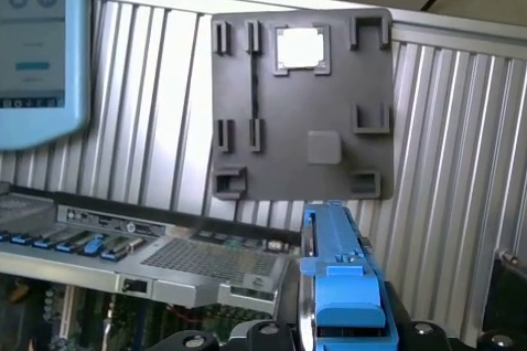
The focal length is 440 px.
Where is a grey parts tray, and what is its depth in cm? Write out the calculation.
Location: (303, 78)
Edge pixels: (302, 11), (303, 198)
Size in the image = sqrt((303 - 302)^2 + (198 - 11)^2) = 187 px
Actual size ≈ 21.4 cm
Depth = focal length * actual size / size in the image = 440 * 21.4 / 187 = 50.4 cm
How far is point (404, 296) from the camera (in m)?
0.503
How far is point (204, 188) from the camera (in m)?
0.511
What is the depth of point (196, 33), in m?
0.511
